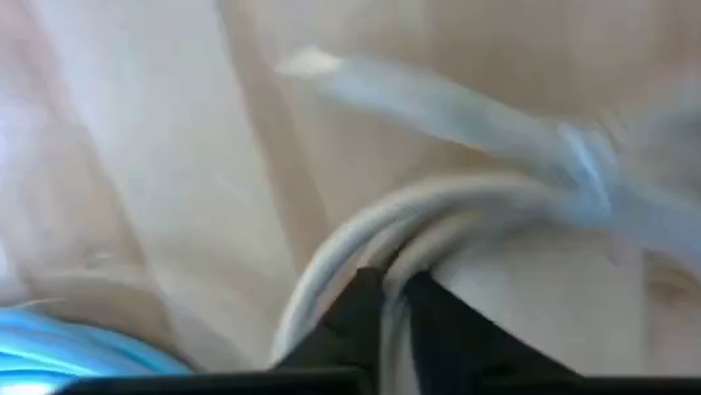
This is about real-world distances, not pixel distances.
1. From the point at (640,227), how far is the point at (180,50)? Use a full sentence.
The vector from the point at (640,227) to the point at (180,50) has a length of 0.145 m.
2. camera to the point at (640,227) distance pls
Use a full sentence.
From the lens, the point at (640,227) is about 0.115 m away.
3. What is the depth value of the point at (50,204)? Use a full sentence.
Seen from the camera, the point at (50,204) lies at a depth of 0.148 m.
